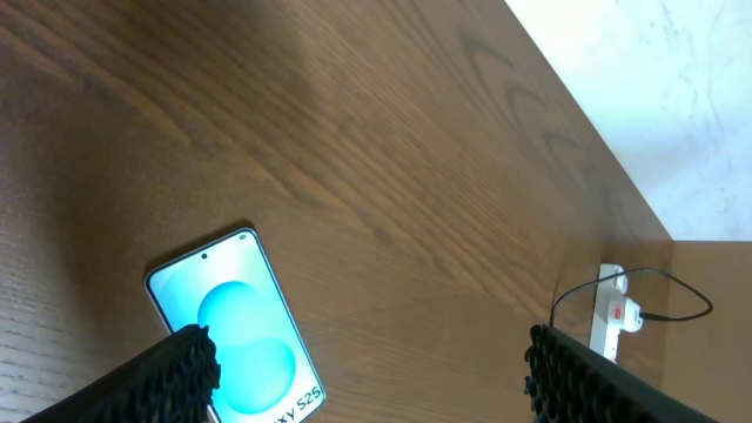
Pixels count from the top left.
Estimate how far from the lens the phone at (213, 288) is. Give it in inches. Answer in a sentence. The estimated depth of the phone at (213, 288) from the camera is 9.2 inches.
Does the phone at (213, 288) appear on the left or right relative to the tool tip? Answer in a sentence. To line up with the phone at (213, 288), the gripper must shift left.
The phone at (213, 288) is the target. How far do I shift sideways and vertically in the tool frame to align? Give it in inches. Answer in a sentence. The in-plane displacement from the gripper axis to the phone at (213, 288) amounts to 4.0 inches to the left and 2.9 inches down.
